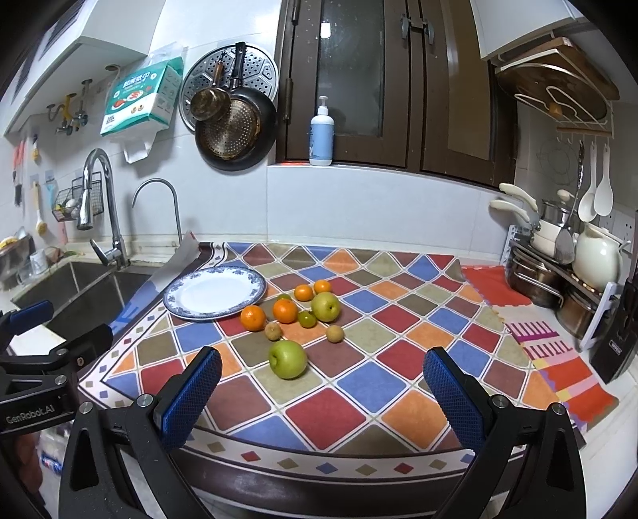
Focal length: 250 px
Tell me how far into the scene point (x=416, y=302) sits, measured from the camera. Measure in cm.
48.2 cm.

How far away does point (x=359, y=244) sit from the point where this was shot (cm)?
64.4 cm.

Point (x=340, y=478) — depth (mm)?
172 mm.

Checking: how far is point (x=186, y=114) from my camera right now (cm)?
49.5 cm.

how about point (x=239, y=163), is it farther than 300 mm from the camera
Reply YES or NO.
YES.

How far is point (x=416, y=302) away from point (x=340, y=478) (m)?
0.381 m.

